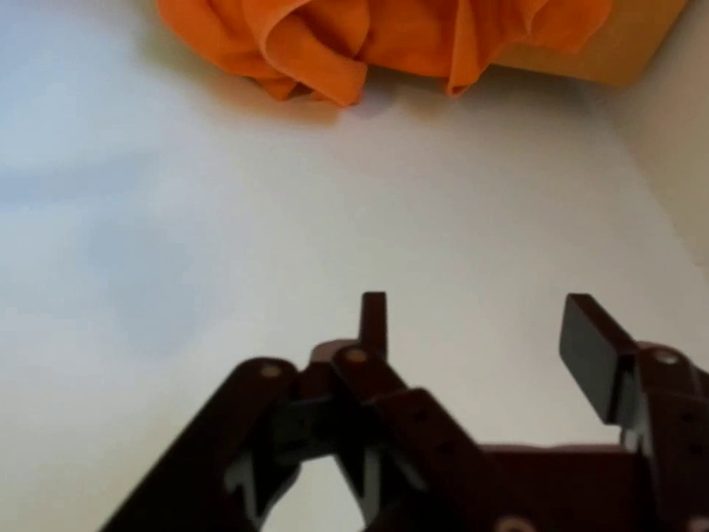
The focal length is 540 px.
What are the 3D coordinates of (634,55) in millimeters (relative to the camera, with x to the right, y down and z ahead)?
(296, -222, 562)

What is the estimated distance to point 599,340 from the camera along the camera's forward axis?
13.7 centimetres

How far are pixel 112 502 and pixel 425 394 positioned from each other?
0.891 feet

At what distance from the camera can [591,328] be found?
14.3cm

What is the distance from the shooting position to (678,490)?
7.4cm

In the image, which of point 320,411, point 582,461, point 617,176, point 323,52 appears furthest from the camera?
point 617,176

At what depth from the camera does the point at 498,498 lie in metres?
0.073

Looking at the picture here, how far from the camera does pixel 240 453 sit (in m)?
0.092

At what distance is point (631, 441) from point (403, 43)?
42.6 cm

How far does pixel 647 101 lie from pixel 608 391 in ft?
1.757

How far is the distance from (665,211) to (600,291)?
0.489 ft

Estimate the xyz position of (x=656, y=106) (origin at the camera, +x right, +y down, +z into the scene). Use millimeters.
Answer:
(312, -164, 549)

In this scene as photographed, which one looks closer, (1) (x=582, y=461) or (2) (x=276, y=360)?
(1) (x=582, y=461)

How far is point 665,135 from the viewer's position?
0.535m

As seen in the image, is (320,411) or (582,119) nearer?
(320,411)

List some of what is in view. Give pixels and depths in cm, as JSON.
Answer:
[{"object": "towel", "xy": [334, 43], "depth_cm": 45.4}]

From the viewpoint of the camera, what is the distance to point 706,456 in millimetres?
83

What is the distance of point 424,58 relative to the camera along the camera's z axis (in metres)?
0.482
